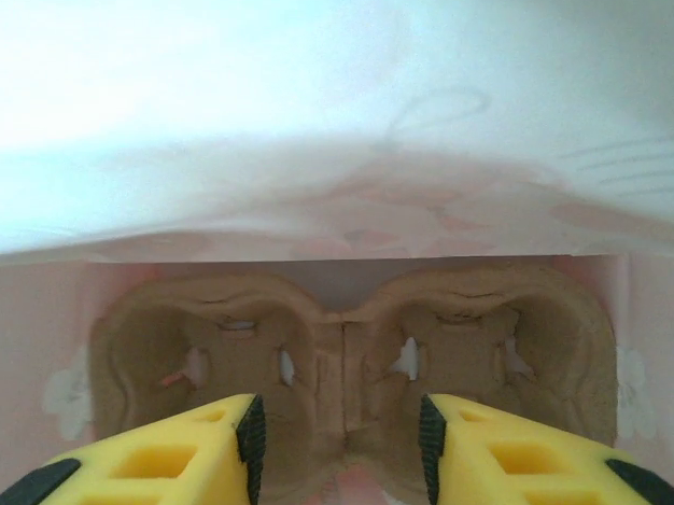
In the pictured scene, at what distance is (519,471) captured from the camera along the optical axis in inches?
2.82

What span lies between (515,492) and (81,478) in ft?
0.198

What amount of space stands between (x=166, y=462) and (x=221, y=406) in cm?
1.4

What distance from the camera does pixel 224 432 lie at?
7.4 centimetres

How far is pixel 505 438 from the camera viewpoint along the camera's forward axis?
0.229ft

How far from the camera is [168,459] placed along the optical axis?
7.2 centimetres

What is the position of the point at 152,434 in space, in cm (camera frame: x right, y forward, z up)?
(-3.2, 7.2, -3.1)

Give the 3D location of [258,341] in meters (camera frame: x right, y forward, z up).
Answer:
(-0.038, 0.207, -0.044)

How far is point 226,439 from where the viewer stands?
7.2 centimetres

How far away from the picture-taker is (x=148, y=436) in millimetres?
72

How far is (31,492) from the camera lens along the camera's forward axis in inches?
2.24

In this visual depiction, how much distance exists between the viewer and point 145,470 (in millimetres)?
72

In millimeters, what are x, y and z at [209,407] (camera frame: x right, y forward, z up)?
(-25, 83, -31)

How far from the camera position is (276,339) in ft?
0.676

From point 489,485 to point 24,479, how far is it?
2.58 inches
